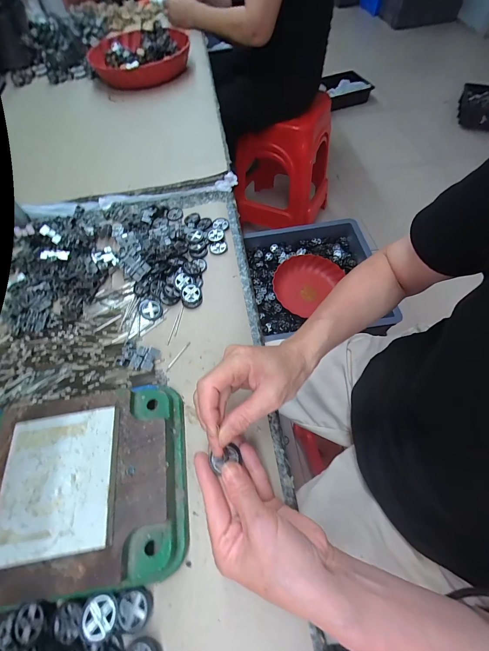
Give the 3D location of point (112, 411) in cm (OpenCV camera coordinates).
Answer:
(-12.4, 8.1, 26.1)

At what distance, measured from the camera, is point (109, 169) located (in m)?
0.889

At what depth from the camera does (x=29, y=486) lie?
0.233 m

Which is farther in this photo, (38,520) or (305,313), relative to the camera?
(305,313)

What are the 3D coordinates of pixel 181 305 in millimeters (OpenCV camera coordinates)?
(-85, -27, 373)

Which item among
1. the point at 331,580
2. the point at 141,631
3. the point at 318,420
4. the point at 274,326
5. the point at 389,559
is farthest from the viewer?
the point at 274,326

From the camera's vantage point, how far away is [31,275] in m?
0.407

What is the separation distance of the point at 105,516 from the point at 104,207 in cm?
45.6

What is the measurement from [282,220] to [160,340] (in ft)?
3.445

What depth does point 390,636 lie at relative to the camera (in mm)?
182

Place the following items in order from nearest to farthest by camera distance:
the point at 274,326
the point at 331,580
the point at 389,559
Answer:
1. the point at 331,580
2. the point at 389,559
3. the point at 274,326

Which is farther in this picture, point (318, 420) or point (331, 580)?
point (318, 420)

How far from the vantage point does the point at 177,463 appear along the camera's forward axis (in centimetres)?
27.1

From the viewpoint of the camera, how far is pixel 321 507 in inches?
16.24

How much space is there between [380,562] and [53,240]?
625 mm

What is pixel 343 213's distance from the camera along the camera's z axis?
171.5 centimetres

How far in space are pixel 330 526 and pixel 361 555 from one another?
0.050 m

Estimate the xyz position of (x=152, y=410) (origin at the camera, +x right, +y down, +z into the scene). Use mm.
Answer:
(-94, 87, 282)

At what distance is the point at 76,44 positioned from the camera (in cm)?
72.3

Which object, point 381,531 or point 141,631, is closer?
point 141,631

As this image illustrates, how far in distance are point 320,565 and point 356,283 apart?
26.9 cm

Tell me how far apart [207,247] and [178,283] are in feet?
0.257

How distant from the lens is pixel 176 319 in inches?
14.44
